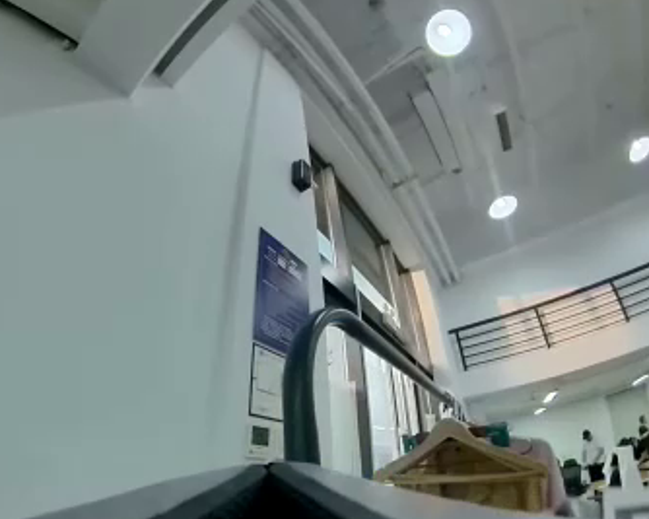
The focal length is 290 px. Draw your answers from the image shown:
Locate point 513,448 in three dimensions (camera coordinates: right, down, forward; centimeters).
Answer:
(48.5, 42.4, 57.7)

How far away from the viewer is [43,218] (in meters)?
0.437

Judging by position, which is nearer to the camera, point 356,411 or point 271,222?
point 271,222

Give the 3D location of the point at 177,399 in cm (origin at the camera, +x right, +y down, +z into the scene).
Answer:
(-31.7, 29.9, 53.4)

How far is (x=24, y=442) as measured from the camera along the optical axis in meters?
0.248

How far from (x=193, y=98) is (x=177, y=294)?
909 mm

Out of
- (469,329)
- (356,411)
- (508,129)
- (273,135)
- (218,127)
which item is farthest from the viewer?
(469,329)

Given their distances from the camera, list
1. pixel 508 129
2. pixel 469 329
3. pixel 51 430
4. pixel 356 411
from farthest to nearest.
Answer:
pixel 469 329 > pixel 508 129 > pixel 356 411 > pixel 51 430

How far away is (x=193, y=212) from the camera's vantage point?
0.834 metres

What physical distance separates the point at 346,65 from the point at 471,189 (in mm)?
3085

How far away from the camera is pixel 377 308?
2.779 m

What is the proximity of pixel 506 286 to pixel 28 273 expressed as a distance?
6504 millimetres

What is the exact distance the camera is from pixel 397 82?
3687 millimetres

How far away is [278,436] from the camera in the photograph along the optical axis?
712mm

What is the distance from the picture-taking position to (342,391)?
73.49 inches

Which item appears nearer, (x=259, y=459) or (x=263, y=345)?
(x=259, y=459)

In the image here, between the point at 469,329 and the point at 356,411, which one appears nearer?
the point at 356,411

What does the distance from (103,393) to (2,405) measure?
184mm

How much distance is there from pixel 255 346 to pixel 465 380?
202.16 inches

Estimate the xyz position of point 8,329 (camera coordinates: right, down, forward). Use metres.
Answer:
(-0.516, 0.087, 0.306)

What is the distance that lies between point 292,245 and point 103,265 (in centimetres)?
81.3

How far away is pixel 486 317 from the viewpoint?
17.302ft

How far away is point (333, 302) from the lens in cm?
220.2
